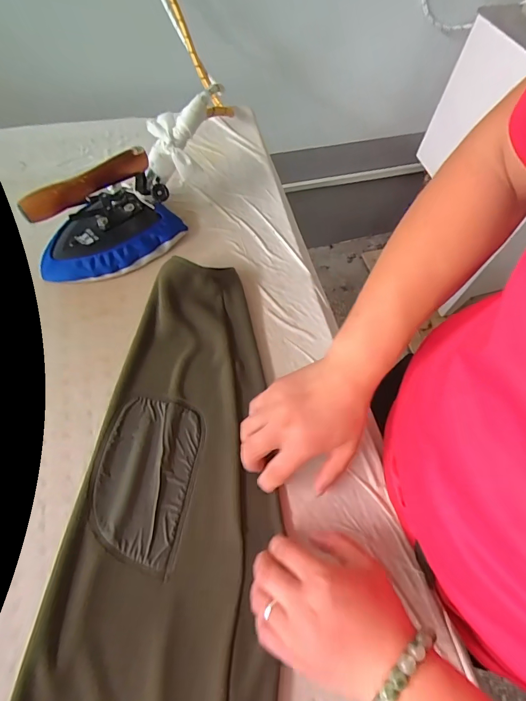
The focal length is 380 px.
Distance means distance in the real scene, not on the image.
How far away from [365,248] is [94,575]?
1.694m

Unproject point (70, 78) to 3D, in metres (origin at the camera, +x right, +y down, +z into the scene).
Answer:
(-0.559, -0.790, 1.112)

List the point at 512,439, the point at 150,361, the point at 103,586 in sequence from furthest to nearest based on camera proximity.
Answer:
1. the point at 150,361
2. the point at 103,586
3. the point at 512,439

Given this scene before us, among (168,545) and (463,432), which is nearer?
(463,432)

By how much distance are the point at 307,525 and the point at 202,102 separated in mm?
563

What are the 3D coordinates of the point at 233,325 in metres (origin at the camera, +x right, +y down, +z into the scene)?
(-0.039, -0.032, 0.501)

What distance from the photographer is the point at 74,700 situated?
0.321 metres

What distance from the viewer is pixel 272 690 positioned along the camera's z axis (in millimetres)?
335

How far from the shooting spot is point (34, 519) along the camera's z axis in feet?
1.271

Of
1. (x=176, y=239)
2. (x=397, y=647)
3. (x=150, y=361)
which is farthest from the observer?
(x=176, y=239)

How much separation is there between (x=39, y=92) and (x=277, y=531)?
4.624 ft

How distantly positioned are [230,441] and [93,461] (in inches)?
5.84

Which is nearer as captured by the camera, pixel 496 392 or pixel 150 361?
pixel 496 392

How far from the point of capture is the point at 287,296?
1.779 ft

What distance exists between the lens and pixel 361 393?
0.362m

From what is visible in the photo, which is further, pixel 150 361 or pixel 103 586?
pixel 150 361

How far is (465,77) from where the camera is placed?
1.076 metres

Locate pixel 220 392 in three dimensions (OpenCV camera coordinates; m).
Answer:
(-0.051, 0.051, 0.459)

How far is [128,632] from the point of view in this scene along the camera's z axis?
34.7 centimetres

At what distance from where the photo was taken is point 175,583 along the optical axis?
0.365 m

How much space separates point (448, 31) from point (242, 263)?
40.10 inches

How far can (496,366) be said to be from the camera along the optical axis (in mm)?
234

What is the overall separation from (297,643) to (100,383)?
0.330 metres
